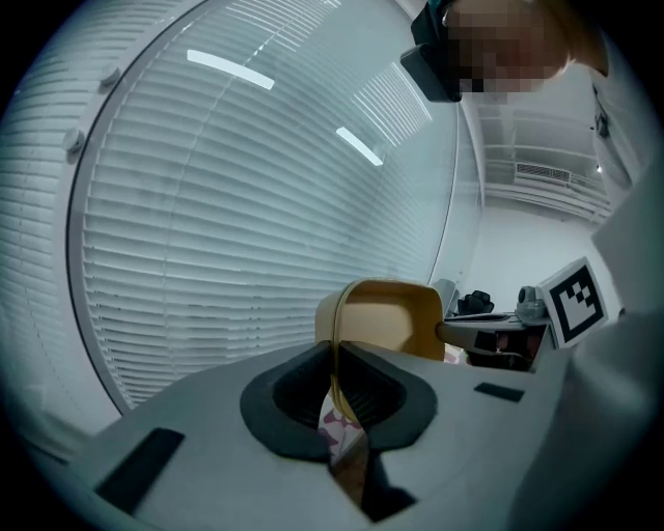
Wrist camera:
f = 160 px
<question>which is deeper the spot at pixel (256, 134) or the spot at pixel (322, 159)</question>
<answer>spot at pixel (322, 159)</answer>
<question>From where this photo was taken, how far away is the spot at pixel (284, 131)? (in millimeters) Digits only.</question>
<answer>193</answer>
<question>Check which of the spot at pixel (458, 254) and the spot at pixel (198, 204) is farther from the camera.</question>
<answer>spot at pixel (458, 254)</answer>
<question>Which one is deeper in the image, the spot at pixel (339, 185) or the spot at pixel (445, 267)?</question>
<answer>spot at pixel (445, 267)</answer>
